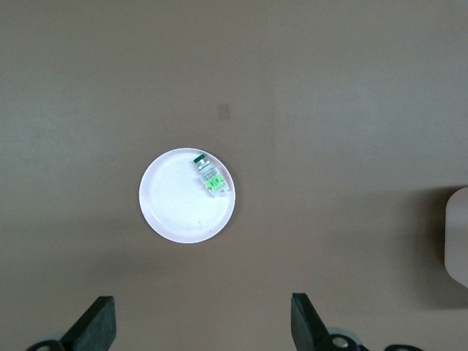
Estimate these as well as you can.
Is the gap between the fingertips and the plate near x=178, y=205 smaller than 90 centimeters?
Yes.

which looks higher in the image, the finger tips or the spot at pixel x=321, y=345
The finger tips.

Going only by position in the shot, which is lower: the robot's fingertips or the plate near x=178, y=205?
The robot's fingertips.

